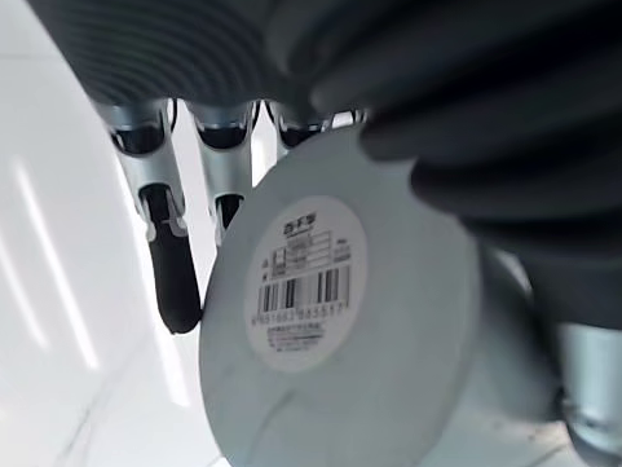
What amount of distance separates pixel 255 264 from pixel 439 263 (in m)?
0.05

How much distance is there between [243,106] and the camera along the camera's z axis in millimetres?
108

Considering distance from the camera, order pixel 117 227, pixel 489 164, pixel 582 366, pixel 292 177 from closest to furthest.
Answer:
pixel 489 164
pixel 582 366
pixel 292 177
pixel 117 227

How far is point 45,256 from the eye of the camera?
0.50 meters

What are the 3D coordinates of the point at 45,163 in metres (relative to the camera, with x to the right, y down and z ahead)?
(-0.340, -0.089, 0.495)

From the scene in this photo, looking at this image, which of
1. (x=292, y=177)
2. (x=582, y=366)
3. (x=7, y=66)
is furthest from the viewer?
(x=7, y=66)

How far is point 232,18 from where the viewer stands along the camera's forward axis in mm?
71

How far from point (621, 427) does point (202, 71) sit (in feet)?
0.35

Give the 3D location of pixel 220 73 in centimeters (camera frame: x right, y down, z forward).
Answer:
(-1.9, -3.3, 8.3)

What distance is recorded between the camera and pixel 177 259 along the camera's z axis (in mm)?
128

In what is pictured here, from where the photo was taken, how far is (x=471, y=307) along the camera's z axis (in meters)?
0.07

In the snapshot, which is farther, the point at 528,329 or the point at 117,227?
the point at 117,227

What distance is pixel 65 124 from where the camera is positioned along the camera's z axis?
505 mm

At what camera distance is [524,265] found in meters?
0.07

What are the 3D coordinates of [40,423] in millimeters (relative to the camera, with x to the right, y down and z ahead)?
(-391, 274, 524)

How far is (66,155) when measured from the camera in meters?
0.51

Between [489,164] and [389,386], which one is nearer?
[489,164]

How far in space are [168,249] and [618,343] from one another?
116 millimetres

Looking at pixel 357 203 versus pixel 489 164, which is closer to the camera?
pixel 489 164

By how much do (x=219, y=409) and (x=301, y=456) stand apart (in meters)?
0.03

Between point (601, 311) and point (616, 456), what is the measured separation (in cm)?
3.6

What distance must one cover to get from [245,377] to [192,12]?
0.266 feet

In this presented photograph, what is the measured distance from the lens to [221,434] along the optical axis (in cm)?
10.5
